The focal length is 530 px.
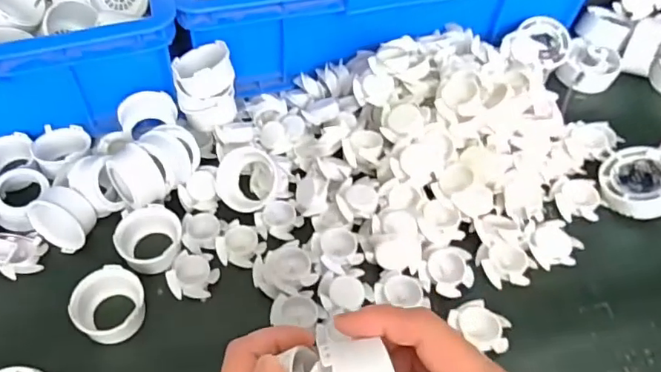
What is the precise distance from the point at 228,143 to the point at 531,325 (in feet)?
0.932

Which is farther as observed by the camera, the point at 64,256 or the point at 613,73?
the point at 613,73

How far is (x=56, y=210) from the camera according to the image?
40.6 centimetres

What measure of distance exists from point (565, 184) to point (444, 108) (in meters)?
0.124

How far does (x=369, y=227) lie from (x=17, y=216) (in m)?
0.303

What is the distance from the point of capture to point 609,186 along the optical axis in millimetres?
482

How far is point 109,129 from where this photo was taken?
49.6cm

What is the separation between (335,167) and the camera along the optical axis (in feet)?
1.556

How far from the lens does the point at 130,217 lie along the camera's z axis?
1.399ft

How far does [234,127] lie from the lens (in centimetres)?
48.8

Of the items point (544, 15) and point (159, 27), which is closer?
point (159, 27)

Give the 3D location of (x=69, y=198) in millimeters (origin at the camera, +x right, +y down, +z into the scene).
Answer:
(-217, 10, 416)

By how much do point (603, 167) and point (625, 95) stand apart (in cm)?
14.2

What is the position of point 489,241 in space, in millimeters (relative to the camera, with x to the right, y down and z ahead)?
(121, 44, 443)

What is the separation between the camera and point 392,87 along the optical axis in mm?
486

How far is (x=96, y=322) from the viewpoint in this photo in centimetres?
39.3

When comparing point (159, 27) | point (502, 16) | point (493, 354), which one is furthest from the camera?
point (502, 16)

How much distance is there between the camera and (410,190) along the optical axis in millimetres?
467

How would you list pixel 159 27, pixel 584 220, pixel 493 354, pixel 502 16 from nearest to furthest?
pixel 493 354 → pixel 159 27 → pixel 584 220 → pixel 502 16

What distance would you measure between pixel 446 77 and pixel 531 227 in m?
0.141

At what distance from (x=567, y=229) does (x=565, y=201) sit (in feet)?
0.086

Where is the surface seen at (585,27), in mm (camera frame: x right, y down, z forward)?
(255, -163, 591)
